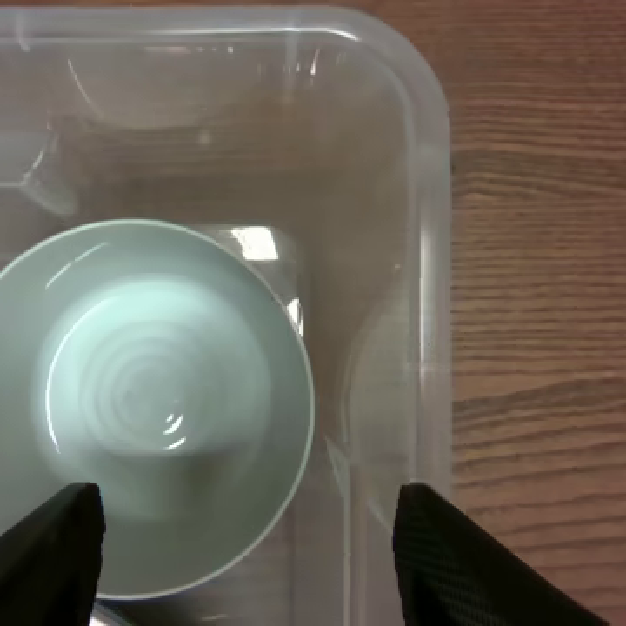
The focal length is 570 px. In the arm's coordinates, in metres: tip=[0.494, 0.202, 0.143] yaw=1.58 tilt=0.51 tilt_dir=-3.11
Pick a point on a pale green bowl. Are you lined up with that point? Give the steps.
Pale green bowl: pixel (129, 392)
Going straight down, the gripper lands at: (243, 428)
Offset right in the picture ~ -0.047 m
Offset up in the picture ~ 0.012 m
Picture right, in the arm's axes = (cos(yaw), sin(yaw)) = (cos(1.58), sin(1.58)) = (-0.009, 1.000)
Picture up, in the arm's axes = (-sin(yaw), cos(yaw)) = (-1.000, -0.009)
Move = offset right * picture right + offset up * picture up = -0.047 * (-0.009, 1.000) + 0.012 * (-1.000, -0.009) = (-0.012, -0.047) m
New position = tip + move = (0.494, 0.202) + (-0.012, -0.047) = (0.482, 0.155) m
Length of the move = sqrt((-0.012)**2 + (-0.047)**2) = 0.049 m
Lined up (within 0.02 m)? 0.049 >= 0.02, so no
